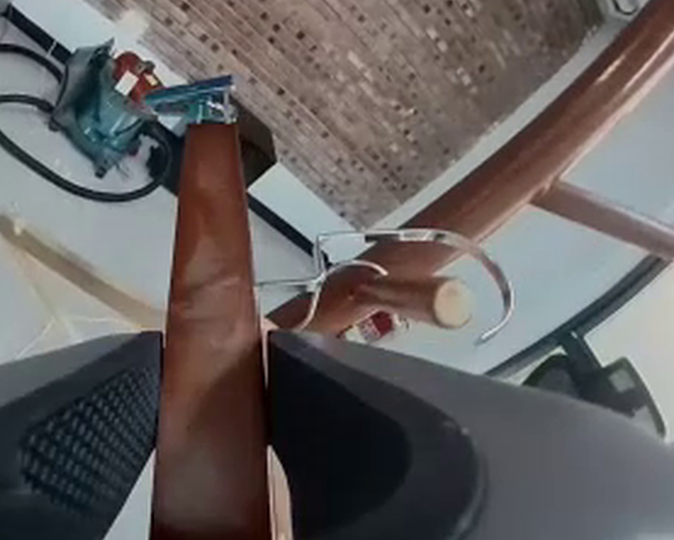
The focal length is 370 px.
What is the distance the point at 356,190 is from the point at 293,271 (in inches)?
25.81

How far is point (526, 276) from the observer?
1.833 metres

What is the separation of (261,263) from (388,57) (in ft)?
4.438

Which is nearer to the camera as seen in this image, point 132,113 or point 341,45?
point 132,113

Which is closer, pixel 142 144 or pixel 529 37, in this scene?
pixel 142 144

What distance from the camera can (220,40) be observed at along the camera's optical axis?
1533mm

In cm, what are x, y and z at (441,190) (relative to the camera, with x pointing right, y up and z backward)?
(67.6, 47.4, -238.3)

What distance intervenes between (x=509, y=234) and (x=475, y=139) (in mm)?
716

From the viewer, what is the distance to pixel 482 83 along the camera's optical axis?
2057mm

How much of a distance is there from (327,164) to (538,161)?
7.008ft

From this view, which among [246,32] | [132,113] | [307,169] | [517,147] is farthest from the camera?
[307,169]

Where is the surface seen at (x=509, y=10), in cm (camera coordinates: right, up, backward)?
(109.0, 134.9, -177.3)

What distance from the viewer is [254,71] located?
1.705 m

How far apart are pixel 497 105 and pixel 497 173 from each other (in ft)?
7.869

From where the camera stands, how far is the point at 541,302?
1741 mm

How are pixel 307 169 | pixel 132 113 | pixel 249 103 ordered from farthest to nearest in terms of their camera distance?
pixel 307 169
pixel 249 103
pixel 132 113

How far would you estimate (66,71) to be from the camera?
96.1 centimetres

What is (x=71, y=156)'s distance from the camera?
1.160 metres

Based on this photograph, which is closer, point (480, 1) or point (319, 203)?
point (480, 1)

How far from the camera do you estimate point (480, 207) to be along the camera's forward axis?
0.184 m

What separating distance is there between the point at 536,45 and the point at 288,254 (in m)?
2.017

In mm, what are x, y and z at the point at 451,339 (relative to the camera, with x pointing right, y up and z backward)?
(565, -349, -1947)

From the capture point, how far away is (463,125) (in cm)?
222.3
